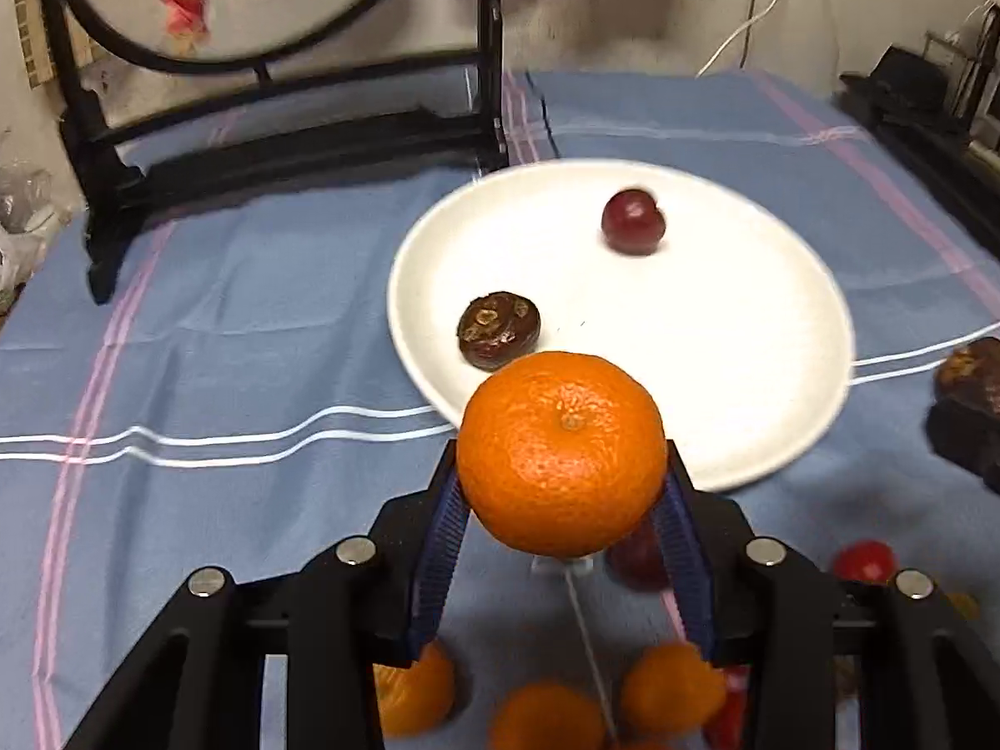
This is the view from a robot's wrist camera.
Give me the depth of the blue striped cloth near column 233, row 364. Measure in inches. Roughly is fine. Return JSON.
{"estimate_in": 10}

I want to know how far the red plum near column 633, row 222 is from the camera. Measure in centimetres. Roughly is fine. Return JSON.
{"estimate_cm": 31}

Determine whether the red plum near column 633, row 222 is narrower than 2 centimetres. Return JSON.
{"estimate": false}

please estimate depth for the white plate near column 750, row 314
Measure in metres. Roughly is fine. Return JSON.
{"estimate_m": 0.30}

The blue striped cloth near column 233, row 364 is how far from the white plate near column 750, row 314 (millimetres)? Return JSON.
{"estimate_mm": 308}

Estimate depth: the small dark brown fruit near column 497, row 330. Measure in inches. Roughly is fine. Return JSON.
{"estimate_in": 10}

